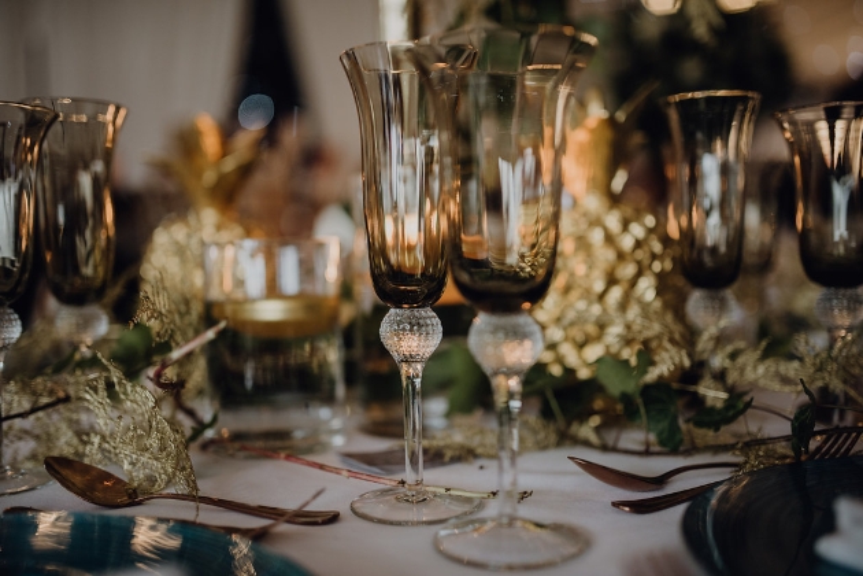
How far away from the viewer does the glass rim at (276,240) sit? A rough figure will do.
Around 25 inches
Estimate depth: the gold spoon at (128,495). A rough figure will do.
Around 20 inches
